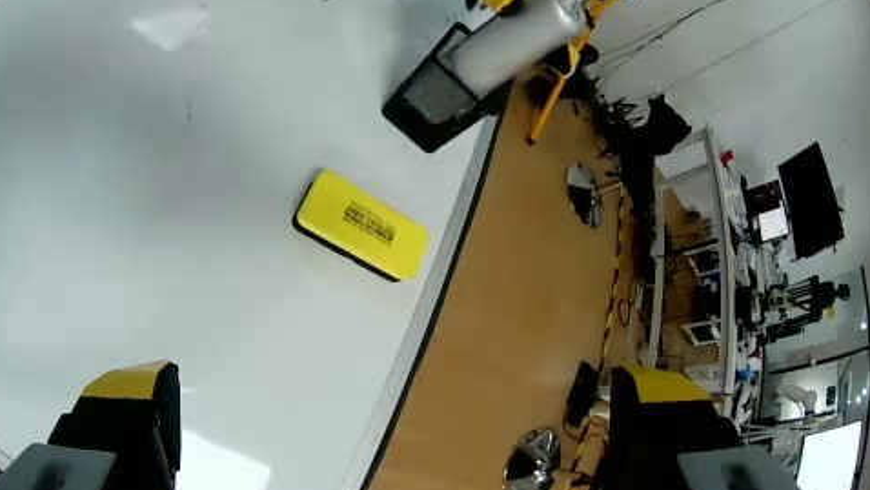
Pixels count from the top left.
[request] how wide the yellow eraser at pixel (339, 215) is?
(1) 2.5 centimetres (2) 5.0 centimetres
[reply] (2)
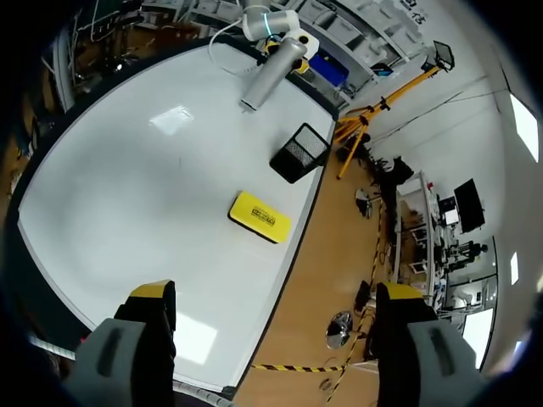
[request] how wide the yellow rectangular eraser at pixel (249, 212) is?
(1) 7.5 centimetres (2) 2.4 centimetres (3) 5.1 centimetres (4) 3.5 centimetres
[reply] (3)
